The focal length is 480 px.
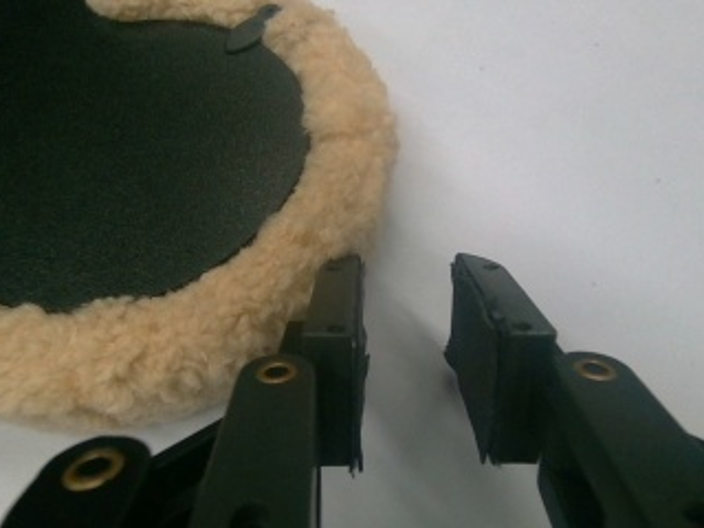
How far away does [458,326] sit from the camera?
0.092 m

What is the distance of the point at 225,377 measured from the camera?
0.090m

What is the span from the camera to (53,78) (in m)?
0.120

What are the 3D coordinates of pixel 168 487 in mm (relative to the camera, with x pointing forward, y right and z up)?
(61, -23, -28)

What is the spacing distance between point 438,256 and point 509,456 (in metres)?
0.065

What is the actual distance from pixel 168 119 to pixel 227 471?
9.0 centimetres

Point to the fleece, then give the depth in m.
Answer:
[342, 166], 0.101 m

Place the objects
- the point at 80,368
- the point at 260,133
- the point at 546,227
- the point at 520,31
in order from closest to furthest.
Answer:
the point at 80,368, the point at 260,133, the point at 546,227, the point at 520,31

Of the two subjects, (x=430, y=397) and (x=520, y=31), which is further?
(x=520, y=31)

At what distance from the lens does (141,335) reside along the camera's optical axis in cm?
8.8

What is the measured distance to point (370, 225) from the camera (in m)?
0.101

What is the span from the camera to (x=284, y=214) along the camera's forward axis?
9.7 centimetres

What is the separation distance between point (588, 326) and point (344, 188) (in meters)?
0.073

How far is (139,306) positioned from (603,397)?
0.079 m

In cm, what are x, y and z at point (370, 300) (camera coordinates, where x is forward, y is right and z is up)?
(12.5, 0.5, -0.9)

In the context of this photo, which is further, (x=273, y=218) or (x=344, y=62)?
(x=344, y=62)

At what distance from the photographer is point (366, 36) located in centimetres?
17.5

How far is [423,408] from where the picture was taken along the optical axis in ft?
0.366
